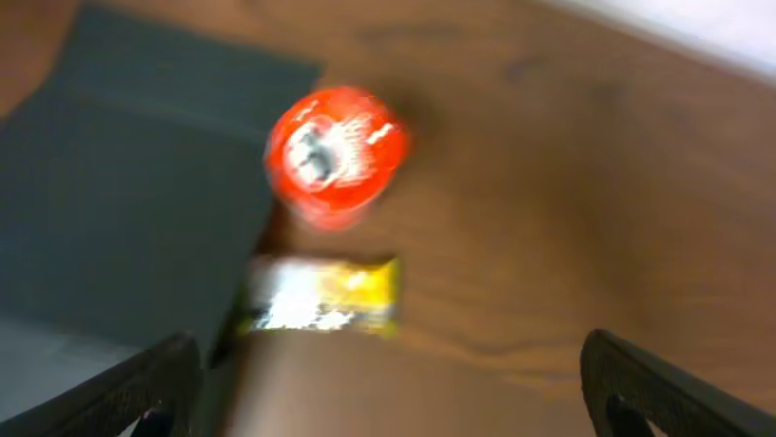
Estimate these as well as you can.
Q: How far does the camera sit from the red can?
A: 228 millimetres.
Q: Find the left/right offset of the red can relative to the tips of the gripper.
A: 29 millimetres left.
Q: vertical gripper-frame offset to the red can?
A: 8 millimetres up.
